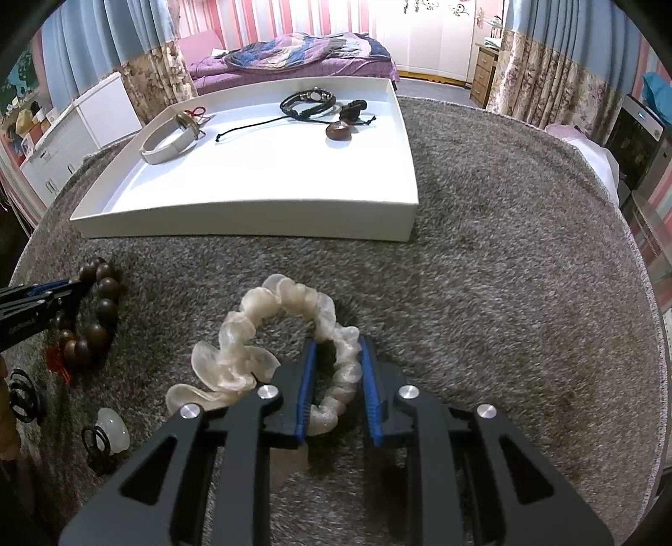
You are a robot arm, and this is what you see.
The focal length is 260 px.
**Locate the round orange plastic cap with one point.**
I can't find the round orange plastic cap in this picture.

